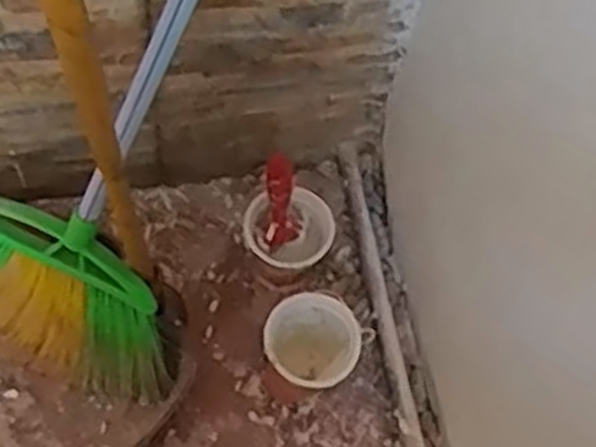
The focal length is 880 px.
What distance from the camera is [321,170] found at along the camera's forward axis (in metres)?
1.03

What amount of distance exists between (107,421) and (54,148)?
0.951ft

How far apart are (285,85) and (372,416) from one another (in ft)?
1.16

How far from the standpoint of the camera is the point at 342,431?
3.037 ft

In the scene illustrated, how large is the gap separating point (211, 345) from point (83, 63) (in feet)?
1.56

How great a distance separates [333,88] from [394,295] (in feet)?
0.78

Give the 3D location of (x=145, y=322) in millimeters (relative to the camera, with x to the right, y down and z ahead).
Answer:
(-147, 94, 849)

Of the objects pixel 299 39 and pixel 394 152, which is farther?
pixel 394 152

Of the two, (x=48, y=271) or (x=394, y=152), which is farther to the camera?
(x=394, y=152)

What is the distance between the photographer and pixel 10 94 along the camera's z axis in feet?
2.75

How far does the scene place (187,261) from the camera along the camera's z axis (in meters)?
0.99

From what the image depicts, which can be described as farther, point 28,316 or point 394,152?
point 394,152

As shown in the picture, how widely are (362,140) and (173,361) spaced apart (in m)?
0.32

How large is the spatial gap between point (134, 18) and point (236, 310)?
0.35 m

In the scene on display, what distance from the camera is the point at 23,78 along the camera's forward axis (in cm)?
82.0

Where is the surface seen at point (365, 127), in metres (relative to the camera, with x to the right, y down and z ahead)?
(0.075, -0.107, 0.981)

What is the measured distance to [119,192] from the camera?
0.69 meters

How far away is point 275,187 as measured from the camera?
0.84 m

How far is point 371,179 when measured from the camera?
3.367 ft

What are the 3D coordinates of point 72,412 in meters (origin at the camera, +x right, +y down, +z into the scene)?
(-0.225, 0.187, 0.893)

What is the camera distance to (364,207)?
987 millimetres
